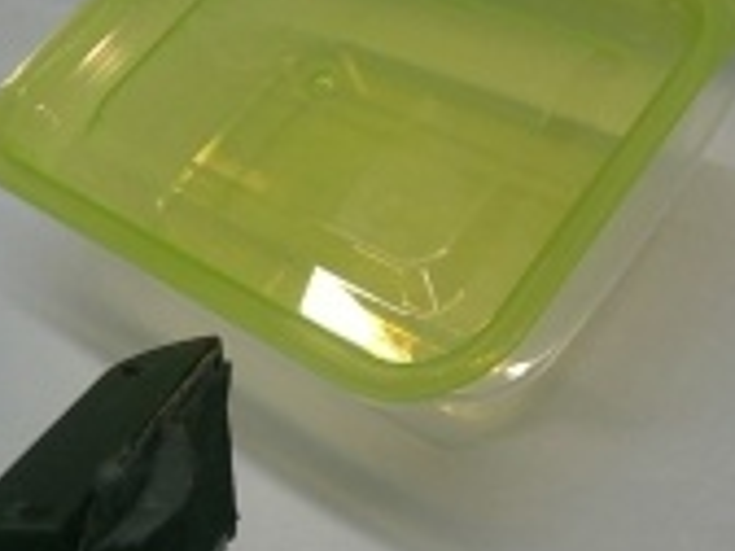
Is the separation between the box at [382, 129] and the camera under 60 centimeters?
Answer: Yes.
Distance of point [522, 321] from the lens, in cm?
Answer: 16.1 centimeters.
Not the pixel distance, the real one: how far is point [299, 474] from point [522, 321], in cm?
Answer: 7.4 centimeters.
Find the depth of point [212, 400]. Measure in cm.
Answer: 9.8 centimeters.
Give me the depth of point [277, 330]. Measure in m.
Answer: 0.176 meters.
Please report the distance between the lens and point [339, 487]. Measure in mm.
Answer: 206 millimeters.
